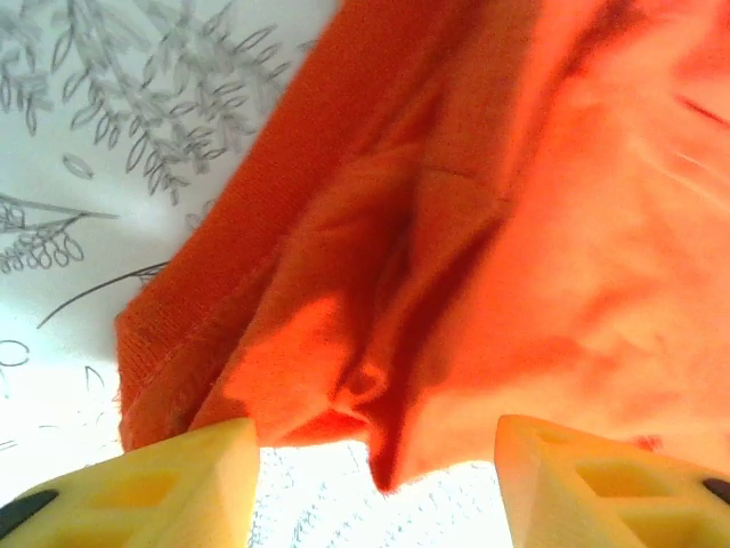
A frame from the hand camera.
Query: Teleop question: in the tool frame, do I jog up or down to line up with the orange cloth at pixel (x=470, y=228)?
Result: up
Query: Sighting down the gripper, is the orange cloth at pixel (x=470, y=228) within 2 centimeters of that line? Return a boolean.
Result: false
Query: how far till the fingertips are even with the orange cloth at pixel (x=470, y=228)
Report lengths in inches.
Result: 0.7 inches
